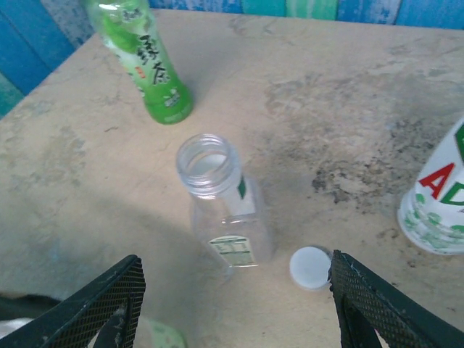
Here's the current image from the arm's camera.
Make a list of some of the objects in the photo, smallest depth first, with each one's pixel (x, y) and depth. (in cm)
clear glass bottle: [228, 212], 20.3 cm
white green container: [431, 214], 22.1 cm
white bottle cap: [309, 267], 27.1 cm
green bottle: [127, 27], 30.2 cm

